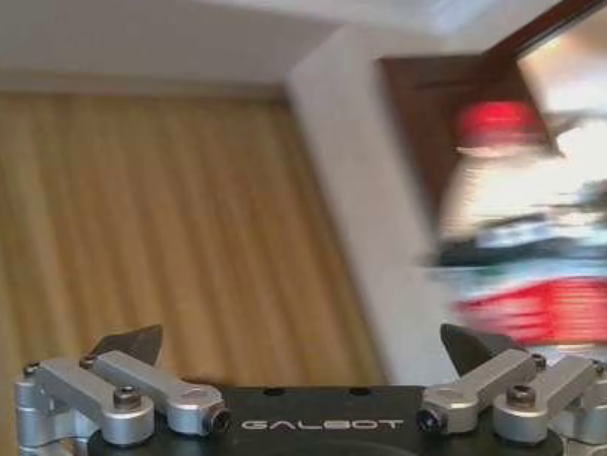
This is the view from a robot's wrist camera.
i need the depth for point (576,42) 2.18 metres
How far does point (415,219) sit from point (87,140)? 1.15 metres
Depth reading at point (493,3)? 2.32 metres
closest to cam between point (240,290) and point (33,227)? Point (33,227)
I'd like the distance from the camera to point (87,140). 1.98 metres
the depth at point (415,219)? 1.99 metres
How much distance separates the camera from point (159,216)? 2.03 metres
